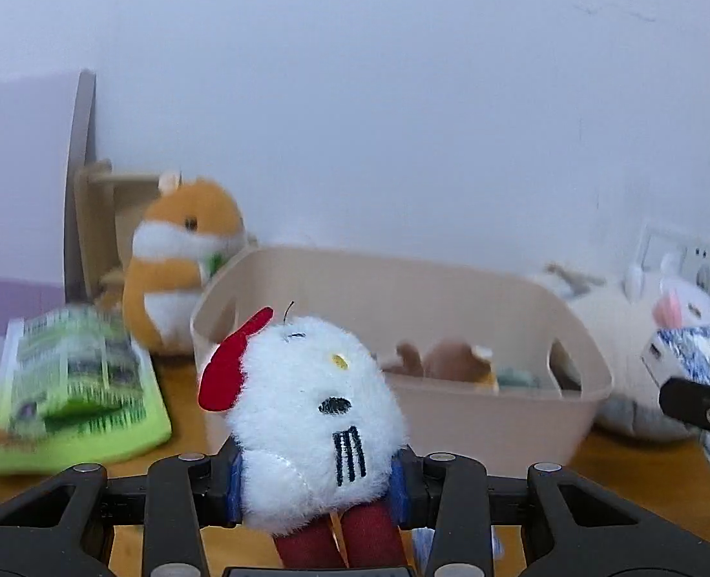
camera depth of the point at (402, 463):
10.9 centimetres.
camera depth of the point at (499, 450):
29.7 centimetres.
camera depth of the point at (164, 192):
43.5 centimetres.
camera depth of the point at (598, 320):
42.0 centimetres.
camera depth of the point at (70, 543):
5.8 centimetres.
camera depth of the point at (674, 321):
36.1 centimetres.
